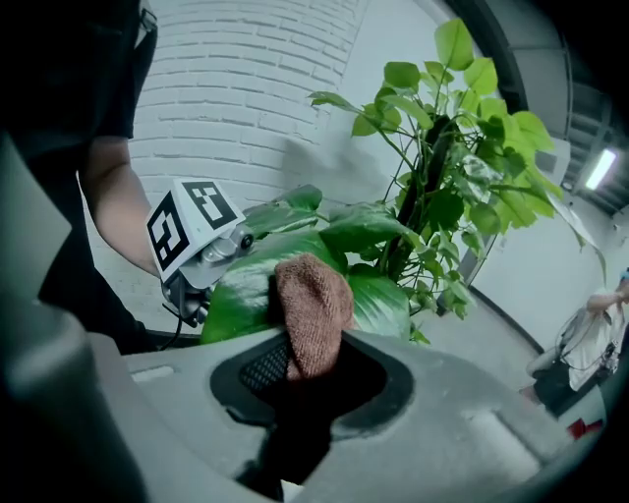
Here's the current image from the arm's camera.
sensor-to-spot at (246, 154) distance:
0.429 m
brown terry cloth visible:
yep
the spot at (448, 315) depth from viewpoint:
1.675 m
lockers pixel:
not in view
